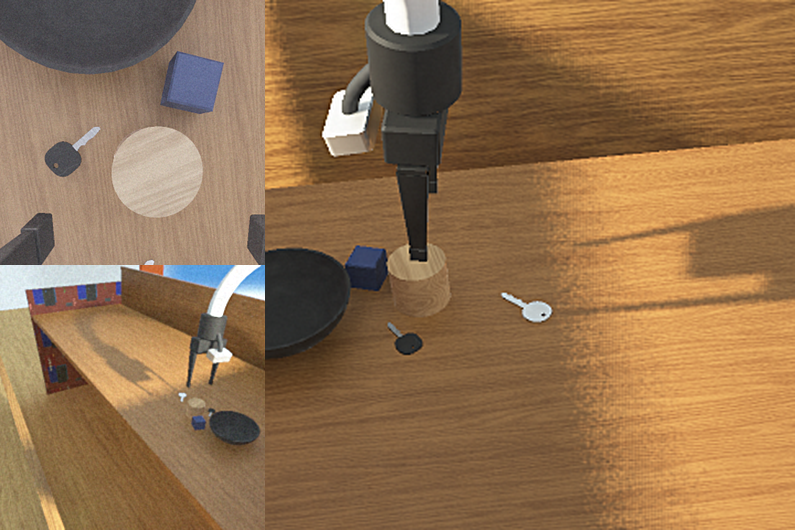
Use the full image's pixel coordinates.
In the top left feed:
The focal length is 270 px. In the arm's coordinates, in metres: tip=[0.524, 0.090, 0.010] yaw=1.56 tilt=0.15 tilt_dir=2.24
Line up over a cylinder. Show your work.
Cylinder: at (156, 171)
Where the gripper would land: (140, 198)
Error right in the image: about 0.010 m
Error up in the image: about 0.016 m
Image right, in the arm's axes = (cos(yaw), sin(yaw)) = (cos(1.56), sin(1.56)) = (0.011, 1.000)
Image up, in the arm's axes = (-sin(yaw), cos(yaw)) = (-1.000, 0.011)
Move = error right * image right + error up * image up = 0.010 * (0.011, 1.000) + 0.016 * (-1.000, 0.011) = (-0.016, 0.010) m
Goal = tip + move = (0.524, 0.090) + (-0.016, 0.010) = (0.508, 0.100) m
Distance to move = sqrt((-0.016)^2 + 0.010^2) = 0.019 m
Lined up to begin with (within 0.02 m)? 0.019 < 0.02, so yes
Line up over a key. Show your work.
Key: at (67, 155)
Where the gripper would land: (140, 198)
Error right in the image: about -0.051 m
Error up in the image: about 0.022 m
Image right, in the arm's axes = (cos(yaw), sin(yaw)) = (cos(1.56), sin(1.56)) = (0.011, 1.000)
Image up, in the arm's axes = (-sin(yaw), cos(yaw)) = (-1.000, 0.011)
Move = error right * image right + error up * image up = -0.051 * (0.011, 1.000) + 0.022 * (-1.000, 0.011) = (-0.023, -0.051) m
Goal = tip + move = (0.524, 0.090) + (-0.023, -0.051) = (0.501, 0.039) m
Distance to move = sqrt((-0.023)^2 + (-0.051)^2) = 0.056 m
Lined up to begin with (within 0.02 m)? 0.056 >= 0.02, so no
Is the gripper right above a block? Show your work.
Block: at (191, 83)
Where the gripper would land: (140, 198)
Error right in the image: about 0.035 m
Error up in the image: about 0.072 m
Image right, in the arm's axes = (cos(yaw), sin(yaw)) = (cos(1.56), sin(1.56)) = (0.011, 1.000)
Image up, in the arm's axes = (-sin(yaw), cos(yaw)) = (-1.000, 0.011)
Move = error right * image right + error up * image up = 0.035 * (0.011, 1.000) + 0.072 * (-1.000, 0.011) = (-0.072, 0.036) m
Goal = tip + move = (0.524, 0.090) + (-0.072, 0.036) = (0.452, 0.126) m
Distance to move = sqrt((-0.072)^2 + 0.036^2) = 0.080 m
Lined up (within 0.02 m)? 0.080 >= 0.02, so no
